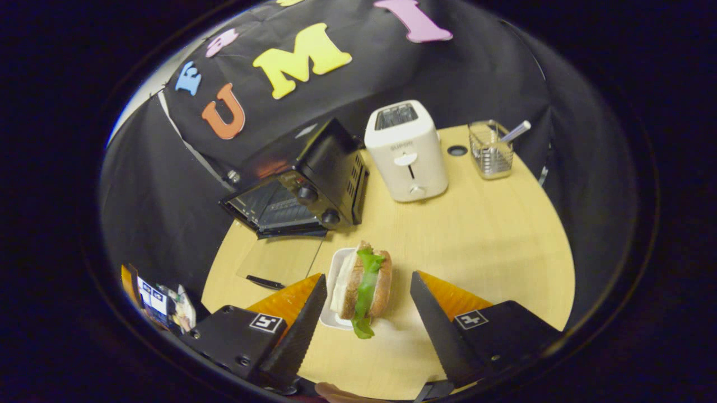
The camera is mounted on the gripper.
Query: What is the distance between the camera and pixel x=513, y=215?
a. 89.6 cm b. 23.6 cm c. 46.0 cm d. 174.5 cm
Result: b
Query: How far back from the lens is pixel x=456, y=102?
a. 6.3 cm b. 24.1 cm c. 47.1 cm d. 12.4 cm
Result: c
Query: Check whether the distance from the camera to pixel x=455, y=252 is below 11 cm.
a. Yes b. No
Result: b
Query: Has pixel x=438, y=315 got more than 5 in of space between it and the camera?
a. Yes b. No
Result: b
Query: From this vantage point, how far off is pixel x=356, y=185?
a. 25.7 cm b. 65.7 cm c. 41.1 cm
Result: c
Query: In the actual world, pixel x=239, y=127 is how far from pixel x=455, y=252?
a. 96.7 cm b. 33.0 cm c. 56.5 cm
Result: a
